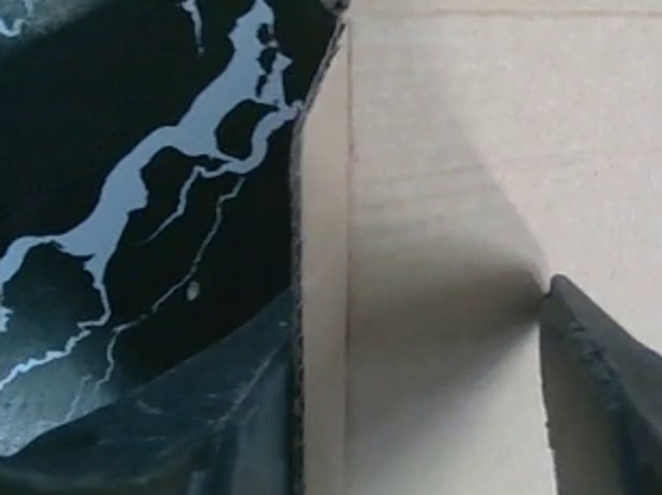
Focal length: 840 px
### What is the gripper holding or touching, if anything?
One finger is over or against plain tan cardboard, and the cardboard's edge runs between the two fingers.

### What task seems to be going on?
The gripper seems to be handling a piece of cardboard, perhaps to grasp or move a flap by its edge.

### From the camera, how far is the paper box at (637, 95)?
About 5.5 inches.

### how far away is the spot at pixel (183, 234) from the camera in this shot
About 7.0 inches.

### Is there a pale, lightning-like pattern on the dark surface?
Yes, pale jagged branching lines run across the dark surface.

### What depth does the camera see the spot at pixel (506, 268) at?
About 5.3 inches.

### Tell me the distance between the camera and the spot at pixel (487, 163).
About 5.0 inches.

